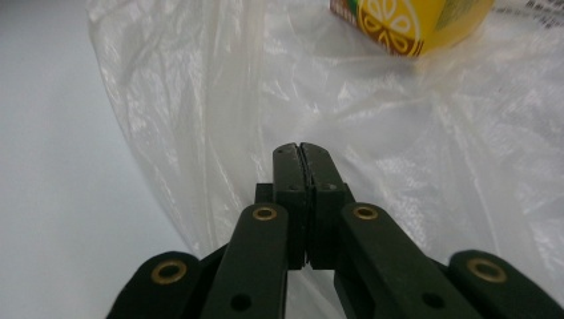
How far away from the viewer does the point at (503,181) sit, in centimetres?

10.2

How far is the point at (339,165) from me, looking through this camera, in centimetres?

10.2

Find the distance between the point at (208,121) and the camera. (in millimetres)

137

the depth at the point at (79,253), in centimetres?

11.5

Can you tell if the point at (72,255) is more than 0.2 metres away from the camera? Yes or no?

no

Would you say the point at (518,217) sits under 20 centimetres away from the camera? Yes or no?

yes

